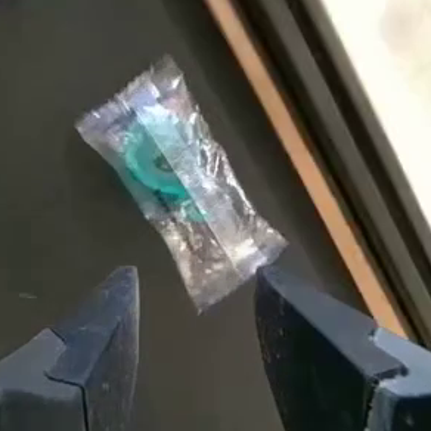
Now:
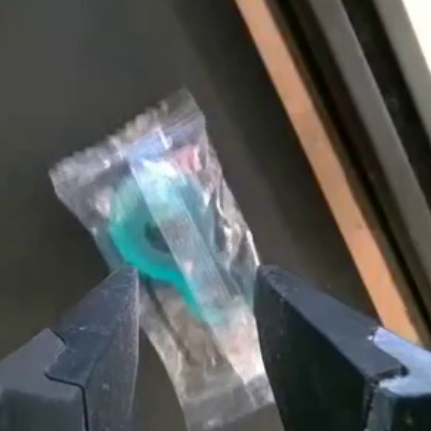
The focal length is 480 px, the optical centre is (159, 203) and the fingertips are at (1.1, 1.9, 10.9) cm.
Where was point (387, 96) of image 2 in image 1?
[313, 54]
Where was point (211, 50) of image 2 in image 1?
[185, 27]
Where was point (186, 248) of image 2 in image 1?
[183, 164]
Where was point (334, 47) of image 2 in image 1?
[275, 23]
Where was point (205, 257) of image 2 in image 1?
[196, 169]
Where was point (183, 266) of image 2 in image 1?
[183, 178]
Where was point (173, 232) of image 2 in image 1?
[172, 154]
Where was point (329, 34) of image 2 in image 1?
[271, 15]
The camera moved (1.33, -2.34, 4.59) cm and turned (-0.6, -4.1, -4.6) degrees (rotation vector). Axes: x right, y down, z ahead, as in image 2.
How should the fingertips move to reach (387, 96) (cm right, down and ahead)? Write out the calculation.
Same point in image 1: (313, 54)
Lens distortion: small
With the camera's turn undone = (313, 54) rotated by (0.6, 4.1, 4.6) degrees = (365, 59)
Disparity in y = 59 − 96 = -37 px
Pixels from centre = 59 − 203 = -144 px
Depth = (focal length × move down − pixels from centre × move ahead) ÷ disparity = (480 × (-2.34) − (-144) × 4.59) ÷ (-37) = (-1123.2 − (-660.96)) ÷ (-37) = -462.24 ÷ (-37) = 12.5 cm
Right of the camera = (x − centre x) × depth ÷ focal length = (387 − 159) × 12.5 ÷ 480 = 5.9 cm
Down from the camera = (y − centre y) × depth ÷ focal length = (96 − 203) × 12.5 ÷ 480 = -2.8 cm
Offset = (right, down, depth) − fingertips = (5.9, -2.8, 12.5) − (1.1, 1.9, 10.9) = (4.8, -4.7, 1.6) cm
Between the fingers? no
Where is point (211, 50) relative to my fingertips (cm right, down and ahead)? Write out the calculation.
Same point in image 1: (185, 27)
Lens distortion: small
With the camera's turn undone = (185, 27) rotated by (0.6, 4.1, 4.6) degrees = (234, 24)
Disparity in y = 24 − 50 = -26 px
Pixels from centre = 24 − 203 = -179 px
Depth = (focal length × move down − pixels from centre × move ahead) ÷ disparity = (480 × (-2.34) − (-179) × 4.59) ÷ (-26) = (-1123.2 − (-821.61)) ÷ (-26) = -301.59 ÷ (-26) = 11.6 cm
Right of the camera = (x − centre x) × depth ÷ focal length = (211 − 159) × 11.6 ÷ 480 = 1.3 cm
Down from the camera = (y − centre y) × depth ÷ focal length = (50 − 203) × 11.6 ÷ 480 = -3.7 cm
Offset = (right, down, depth) − fingertips = (1.3, -3.7, 11.6) − (1.1, 1.9, 10.9) = (0.2, -5.6, 0.7) cm
Between the fingers? no
